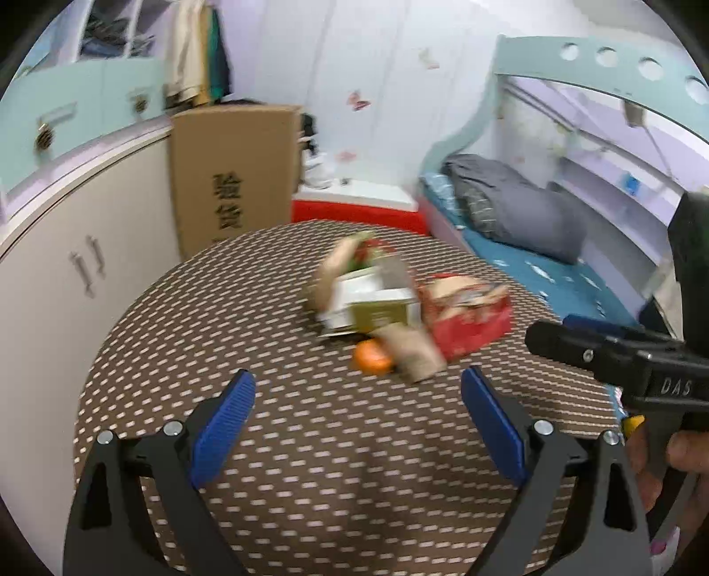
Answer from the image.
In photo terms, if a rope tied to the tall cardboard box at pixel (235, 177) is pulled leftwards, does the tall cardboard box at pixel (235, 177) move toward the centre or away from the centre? Away from the centre
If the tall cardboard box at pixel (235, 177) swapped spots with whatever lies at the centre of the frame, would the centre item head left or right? Left
